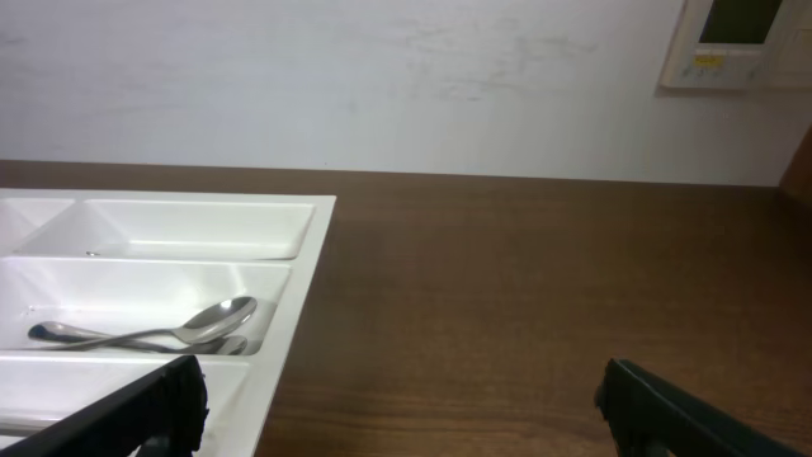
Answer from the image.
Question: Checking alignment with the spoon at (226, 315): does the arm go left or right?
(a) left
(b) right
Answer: (a)

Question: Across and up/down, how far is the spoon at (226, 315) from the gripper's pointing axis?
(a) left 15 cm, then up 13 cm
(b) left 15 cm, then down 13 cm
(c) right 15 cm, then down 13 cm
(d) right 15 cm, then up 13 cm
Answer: (b)

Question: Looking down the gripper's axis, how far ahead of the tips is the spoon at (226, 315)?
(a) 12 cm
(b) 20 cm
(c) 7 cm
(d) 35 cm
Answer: (b)

